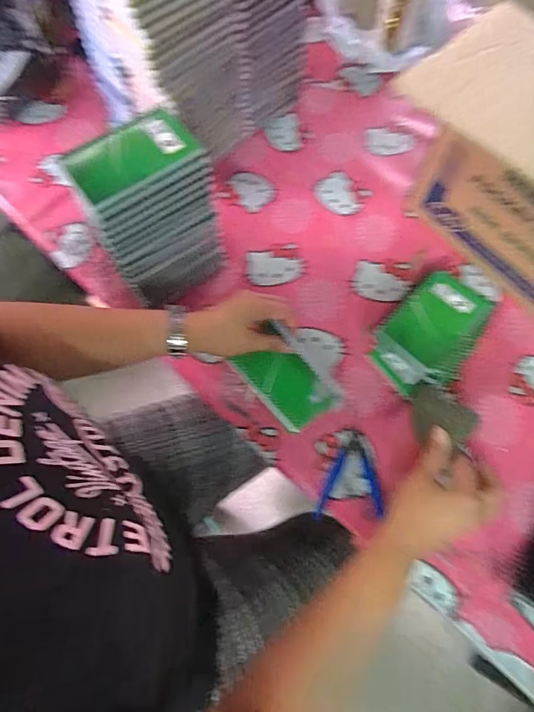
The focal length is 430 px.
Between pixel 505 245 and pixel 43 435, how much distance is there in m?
0.584

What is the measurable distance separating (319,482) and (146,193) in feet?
1.260

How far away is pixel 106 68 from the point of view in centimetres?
63.5

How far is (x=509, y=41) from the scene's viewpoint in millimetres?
388

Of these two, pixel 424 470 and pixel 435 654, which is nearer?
pixel 424 470

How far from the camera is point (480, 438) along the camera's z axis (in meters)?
0.558

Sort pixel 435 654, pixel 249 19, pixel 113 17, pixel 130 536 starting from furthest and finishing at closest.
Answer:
pixel 435 654 → pixel 249 19 → pixel 113 17 → pixel 130 536

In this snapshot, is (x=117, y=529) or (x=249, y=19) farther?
(x=249, y=19)

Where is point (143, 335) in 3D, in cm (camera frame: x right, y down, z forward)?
(-13.4, -2.3, 47.0)

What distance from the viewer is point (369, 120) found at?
744 millimetres

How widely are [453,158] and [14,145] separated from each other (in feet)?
2.269

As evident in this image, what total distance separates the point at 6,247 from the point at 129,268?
0.880 metres

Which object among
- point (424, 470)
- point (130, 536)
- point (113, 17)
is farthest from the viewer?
point (113, 17)

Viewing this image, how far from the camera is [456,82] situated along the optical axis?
0.385m

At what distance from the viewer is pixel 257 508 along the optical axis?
1.180 m

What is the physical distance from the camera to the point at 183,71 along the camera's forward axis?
562 millimetres

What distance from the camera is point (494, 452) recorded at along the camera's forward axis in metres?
0.549

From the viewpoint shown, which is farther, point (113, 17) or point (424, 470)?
point (113, 17)

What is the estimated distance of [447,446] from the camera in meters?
0.462

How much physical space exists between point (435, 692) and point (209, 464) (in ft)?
3.106

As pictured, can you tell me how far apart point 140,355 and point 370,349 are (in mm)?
305

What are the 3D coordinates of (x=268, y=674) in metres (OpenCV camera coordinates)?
(0.001, 0.260, 0.355)

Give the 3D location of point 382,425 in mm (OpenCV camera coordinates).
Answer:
(148, 88, 554)
